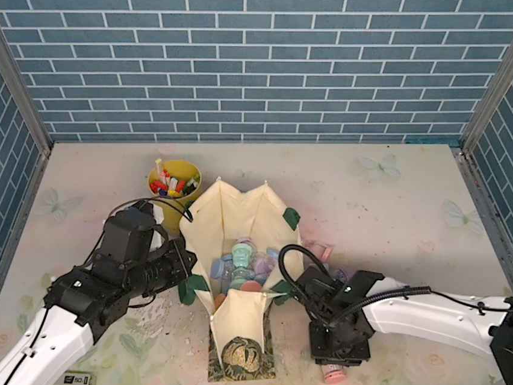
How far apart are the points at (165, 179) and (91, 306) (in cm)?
48.2
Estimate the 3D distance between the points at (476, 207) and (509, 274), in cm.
18.0
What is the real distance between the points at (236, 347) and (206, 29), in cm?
68.2
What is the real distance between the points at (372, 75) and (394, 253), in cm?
43.9
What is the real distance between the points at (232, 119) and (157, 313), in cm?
55.1
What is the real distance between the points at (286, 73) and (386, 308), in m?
0.673
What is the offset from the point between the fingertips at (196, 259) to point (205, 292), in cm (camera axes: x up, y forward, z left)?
-4.6, -4.7, -2.0
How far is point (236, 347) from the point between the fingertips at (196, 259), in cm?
18.9
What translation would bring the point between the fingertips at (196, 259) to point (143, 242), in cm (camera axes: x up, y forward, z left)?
5.6, -18.4, 5.4
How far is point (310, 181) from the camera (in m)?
1.148
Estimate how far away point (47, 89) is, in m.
1.128
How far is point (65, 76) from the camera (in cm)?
110.1
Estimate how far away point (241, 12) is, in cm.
96.8
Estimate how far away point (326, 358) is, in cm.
76.1
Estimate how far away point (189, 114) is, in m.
1.195
